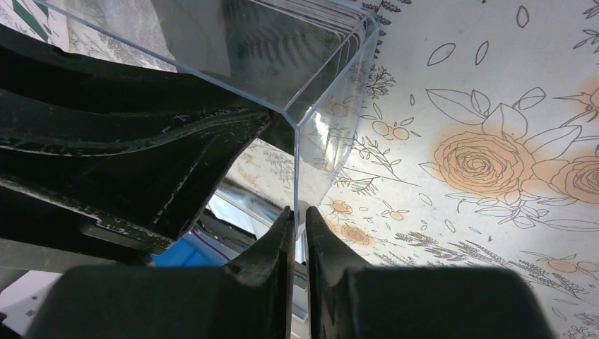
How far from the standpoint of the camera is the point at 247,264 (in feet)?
0.253

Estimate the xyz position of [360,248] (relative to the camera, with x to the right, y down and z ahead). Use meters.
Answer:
(0.053, 0.069, 0.279)

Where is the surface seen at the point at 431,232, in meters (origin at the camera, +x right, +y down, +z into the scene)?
(0.084, 0.039, 0.200)

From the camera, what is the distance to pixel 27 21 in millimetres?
319

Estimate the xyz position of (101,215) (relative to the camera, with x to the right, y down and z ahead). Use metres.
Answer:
(-0.067, 0.014, 0.101)

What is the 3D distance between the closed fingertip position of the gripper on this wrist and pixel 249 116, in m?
0.051

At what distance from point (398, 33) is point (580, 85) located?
61 millimetres

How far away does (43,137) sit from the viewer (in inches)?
2.94

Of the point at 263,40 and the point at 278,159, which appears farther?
the point at 278,159

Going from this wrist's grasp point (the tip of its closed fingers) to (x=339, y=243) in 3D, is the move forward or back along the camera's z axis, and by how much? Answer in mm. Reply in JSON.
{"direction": "back", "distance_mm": 54}

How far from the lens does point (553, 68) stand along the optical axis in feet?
0.316

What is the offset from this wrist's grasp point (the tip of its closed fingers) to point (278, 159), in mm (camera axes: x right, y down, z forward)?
(-18, -28, 89)

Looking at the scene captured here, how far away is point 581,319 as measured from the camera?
0.182 m

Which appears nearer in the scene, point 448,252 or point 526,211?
point 526,211

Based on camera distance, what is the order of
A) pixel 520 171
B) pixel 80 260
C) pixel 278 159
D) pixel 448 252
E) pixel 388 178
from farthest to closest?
pixel 278 159, pixel 448 252, pixel 388 178, pixel 520 171, pixel 80 260

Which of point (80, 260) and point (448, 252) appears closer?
point (80, 260)

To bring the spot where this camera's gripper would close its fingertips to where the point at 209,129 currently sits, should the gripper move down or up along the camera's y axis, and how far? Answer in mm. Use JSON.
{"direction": "up", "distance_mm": 37}

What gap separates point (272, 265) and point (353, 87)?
3.50 inches

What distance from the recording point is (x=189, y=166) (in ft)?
0.436

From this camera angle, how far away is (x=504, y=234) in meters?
0.164

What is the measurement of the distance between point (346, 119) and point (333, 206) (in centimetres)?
11.0

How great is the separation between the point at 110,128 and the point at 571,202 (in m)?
0.179

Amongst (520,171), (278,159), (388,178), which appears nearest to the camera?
(520,171)

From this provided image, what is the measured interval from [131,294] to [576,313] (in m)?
0.244

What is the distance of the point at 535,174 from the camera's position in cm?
12.7

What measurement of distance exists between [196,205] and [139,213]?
0.028 m

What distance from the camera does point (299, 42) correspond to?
0.128 m
